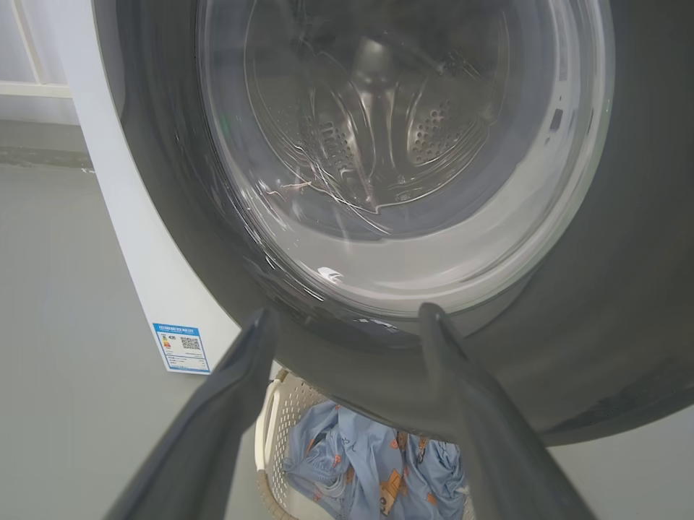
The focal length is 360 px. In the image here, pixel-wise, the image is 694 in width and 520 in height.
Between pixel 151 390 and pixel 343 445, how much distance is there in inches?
13.21

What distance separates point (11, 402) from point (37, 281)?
0.978ft

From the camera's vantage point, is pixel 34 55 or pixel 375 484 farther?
pixel 34 55

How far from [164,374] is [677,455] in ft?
2.725

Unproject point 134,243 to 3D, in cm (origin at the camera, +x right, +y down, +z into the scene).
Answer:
(-25.1, -1.9, 42.3)

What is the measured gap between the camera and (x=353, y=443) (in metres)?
0.424

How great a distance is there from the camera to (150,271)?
17.67 inches

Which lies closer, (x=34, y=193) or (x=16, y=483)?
(x=16, y=483)

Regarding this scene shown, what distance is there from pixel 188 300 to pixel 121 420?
22.7cm

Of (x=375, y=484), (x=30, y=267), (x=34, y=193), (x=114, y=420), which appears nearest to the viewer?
(x=375, y=484)

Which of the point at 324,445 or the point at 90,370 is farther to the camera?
the point at 90,370

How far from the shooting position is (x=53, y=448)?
19.26 inches

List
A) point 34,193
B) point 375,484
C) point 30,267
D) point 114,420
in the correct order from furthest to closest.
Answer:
point 34,193 → point 30,267 → point 114,420 → point 375,484

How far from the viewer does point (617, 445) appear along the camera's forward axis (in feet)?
1.788

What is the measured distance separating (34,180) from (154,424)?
0.912 m

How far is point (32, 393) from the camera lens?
0.547 m

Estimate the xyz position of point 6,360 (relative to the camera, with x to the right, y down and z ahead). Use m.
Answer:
(-0.568, 0.167, 0.588)

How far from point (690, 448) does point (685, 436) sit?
0.023 meters

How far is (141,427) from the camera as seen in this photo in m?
0.523

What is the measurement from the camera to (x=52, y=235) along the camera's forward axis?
2.794 ft

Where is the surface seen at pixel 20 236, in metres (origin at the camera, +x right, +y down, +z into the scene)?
(-0.776, -0.055, 0.838)

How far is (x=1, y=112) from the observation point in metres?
1.067

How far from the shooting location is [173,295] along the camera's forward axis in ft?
1.547
